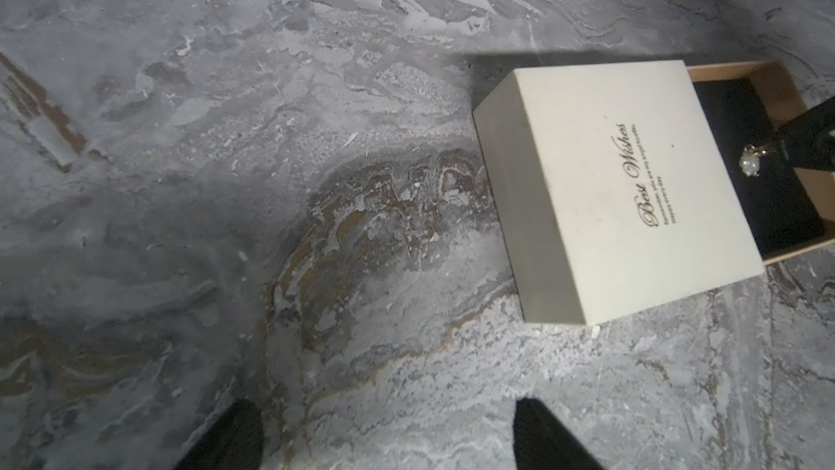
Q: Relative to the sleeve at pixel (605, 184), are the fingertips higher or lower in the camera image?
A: In the camera image, the fingertips appear lower than the sleeve at pixel (605, 184).
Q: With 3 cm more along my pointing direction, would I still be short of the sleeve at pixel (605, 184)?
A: yes
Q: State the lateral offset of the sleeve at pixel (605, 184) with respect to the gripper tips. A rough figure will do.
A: 8 cm to the right to line up with the sleeve at pixel (605, 184).
